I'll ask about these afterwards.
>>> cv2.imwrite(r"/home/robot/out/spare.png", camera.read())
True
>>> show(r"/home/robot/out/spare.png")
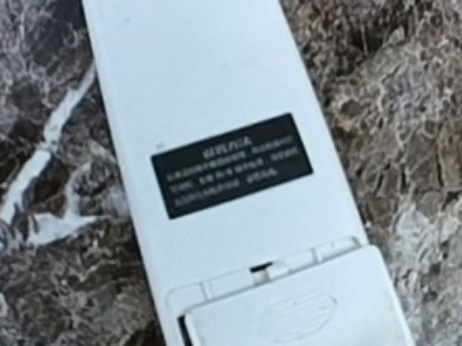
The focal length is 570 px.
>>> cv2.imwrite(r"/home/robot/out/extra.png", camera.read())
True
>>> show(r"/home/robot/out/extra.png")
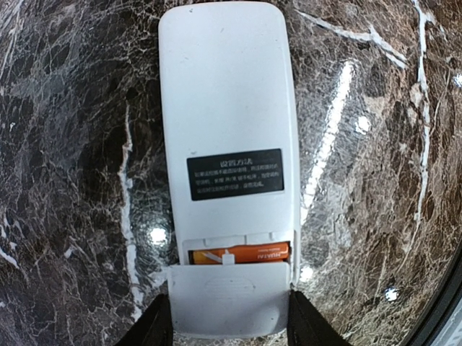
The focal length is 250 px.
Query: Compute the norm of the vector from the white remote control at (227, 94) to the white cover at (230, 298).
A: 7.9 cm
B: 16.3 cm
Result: A
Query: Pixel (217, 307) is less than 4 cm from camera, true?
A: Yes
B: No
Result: B
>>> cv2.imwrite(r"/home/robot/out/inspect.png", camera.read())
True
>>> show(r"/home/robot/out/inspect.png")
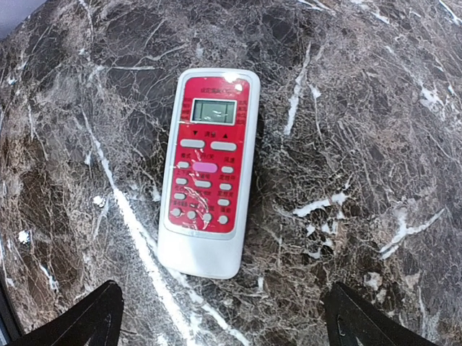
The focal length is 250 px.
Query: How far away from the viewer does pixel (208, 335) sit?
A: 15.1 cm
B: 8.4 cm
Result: A
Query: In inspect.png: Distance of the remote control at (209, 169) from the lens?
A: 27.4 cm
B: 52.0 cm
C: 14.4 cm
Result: C
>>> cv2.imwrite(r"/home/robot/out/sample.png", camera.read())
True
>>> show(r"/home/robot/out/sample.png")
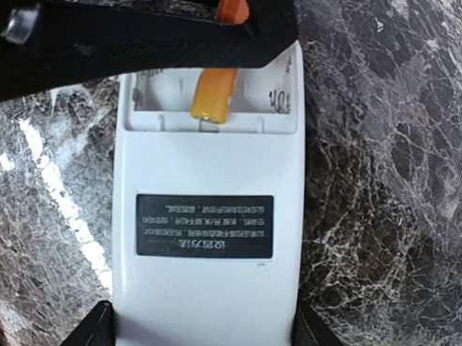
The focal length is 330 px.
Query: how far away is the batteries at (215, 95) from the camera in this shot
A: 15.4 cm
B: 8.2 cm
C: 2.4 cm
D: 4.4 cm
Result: B
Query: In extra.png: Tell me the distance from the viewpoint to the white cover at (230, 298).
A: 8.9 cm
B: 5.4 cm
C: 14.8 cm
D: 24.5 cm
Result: A
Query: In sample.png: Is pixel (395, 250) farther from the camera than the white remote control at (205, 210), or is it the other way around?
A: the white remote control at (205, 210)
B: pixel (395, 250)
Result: B
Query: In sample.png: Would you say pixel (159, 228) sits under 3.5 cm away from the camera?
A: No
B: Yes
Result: A
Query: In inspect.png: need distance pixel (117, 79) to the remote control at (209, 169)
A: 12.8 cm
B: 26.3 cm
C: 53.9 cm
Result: A
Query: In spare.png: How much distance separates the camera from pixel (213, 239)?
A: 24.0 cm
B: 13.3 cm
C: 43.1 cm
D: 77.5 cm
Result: B
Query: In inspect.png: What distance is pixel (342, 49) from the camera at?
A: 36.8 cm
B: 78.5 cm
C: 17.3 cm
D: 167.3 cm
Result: C
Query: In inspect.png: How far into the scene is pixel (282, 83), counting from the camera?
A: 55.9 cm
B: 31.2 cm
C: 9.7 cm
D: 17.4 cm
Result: D
